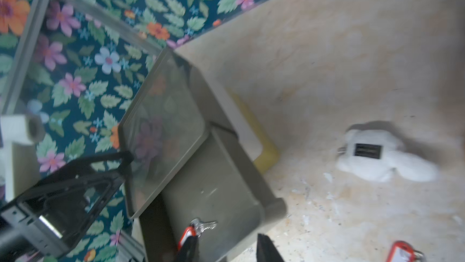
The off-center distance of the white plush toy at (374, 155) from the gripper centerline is 204 millimeters right.
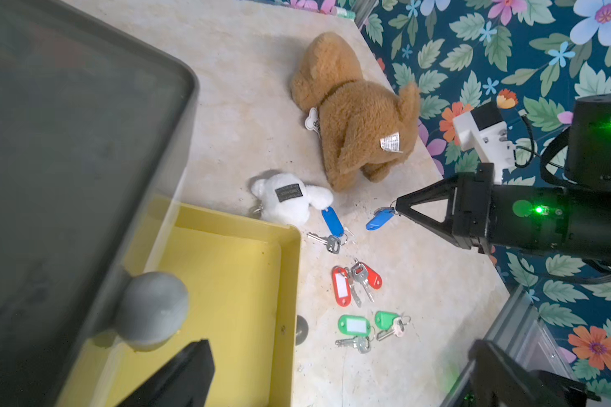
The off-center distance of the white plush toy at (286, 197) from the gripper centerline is 75 millimeters left.
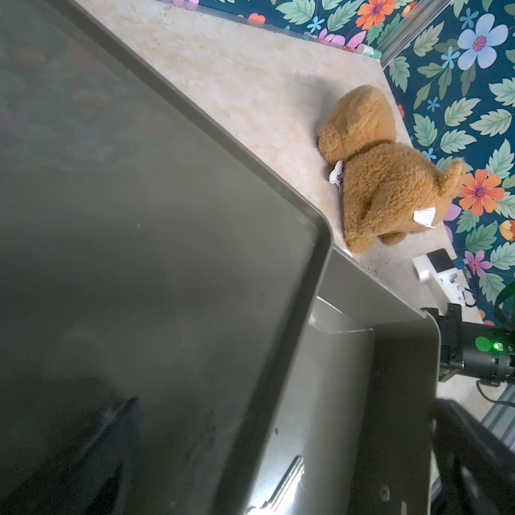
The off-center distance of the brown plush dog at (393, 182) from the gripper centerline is 134 millimeters right.
